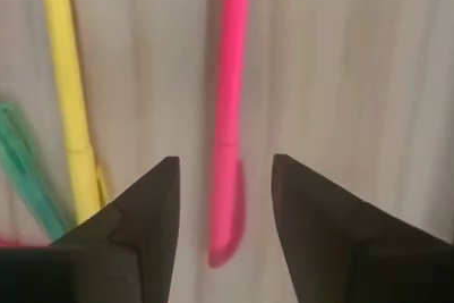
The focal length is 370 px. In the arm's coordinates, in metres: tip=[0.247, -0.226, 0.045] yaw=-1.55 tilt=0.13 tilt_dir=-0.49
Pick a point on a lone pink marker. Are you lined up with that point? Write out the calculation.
Lone pink marker: at (228, 117)
Going straight down, the gripper lands at: (209, 117)
Gap right in the image ≈ 0.008 m
Gap up in the image ≈ 0.002 m
Image right, in the arm's axes = (cos(yaw), sin(yaw)) = (cos(-1.55), sin(-1.55)) = (0.021, -1.000)
Image up, in the arm's axes = (-sin(yaw), cos(yaw)) = (1.000, 0.021)
Move = gap right × image right + gap up × image up = 0.008 × (0.021, -1.000) + 0.002 × (1.000, 0.021) = (0.002, -0.008) m
New position = tip + move = (0.247, -0.226) + (0.002, -0.008) = (0.249, -0.234) m
Length of the move = √(0.002² + (-0.008)²) = 0.008 m
Lined up (within 0.02 m)? 0.008 < 0.02, so yes
